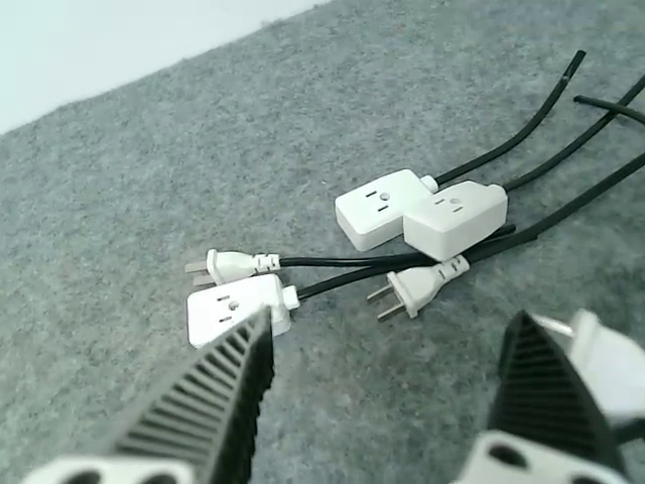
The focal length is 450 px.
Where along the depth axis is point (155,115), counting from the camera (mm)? about 349 mm
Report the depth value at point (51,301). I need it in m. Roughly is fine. about 0.27 m
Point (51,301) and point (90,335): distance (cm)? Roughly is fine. about 4 cm
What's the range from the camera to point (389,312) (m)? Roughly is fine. about 0.22 m
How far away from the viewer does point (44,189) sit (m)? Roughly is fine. about 0.33 m
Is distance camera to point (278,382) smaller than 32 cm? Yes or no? yes
